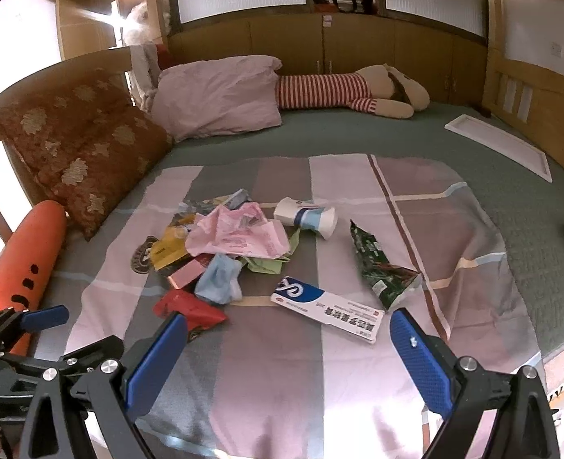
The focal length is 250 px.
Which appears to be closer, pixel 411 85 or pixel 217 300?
pixel 217 300

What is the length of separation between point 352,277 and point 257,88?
31.11 inches

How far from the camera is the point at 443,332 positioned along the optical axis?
23.3 centimetres

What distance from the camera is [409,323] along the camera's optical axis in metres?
0.092

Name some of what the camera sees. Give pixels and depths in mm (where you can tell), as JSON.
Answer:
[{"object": "pink pillow", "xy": [216, 94], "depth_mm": 792}, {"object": "striped plush toy", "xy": [347, 90], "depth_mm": 891}, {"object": "brown patterned cushion", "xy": [81, 151]}, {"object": "green snack bag", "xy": [380, 266], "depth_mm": 297}, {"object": "white cup", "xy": [306, 217], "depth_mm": 363}]

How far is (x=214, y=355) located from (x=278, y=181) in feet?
1.226

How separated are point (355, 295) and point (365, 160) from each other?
1.233 ft

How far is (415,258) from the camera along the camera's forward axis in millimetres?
344

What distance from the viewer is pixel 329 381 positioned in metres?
0.232

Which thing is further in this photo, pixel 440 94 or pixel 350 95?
pixel 440 94

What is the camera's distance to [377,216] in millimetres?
423

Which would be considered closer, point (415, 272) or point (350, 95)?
point (415, 272)

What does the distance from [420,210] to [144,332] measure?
503mm

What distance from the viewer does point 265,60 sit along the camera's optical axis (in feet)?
2.885

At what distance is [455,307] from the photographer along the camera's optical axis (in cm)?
25.5

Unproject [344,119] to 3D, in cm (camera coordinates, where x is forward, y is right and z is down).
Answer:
(83.1, 22.2, -39.8)

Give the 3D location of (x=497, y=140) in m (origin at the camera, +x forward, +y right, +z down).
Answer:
(0.711, 0.881, -0.384)

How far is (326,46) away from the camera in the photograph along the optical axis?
1044mm
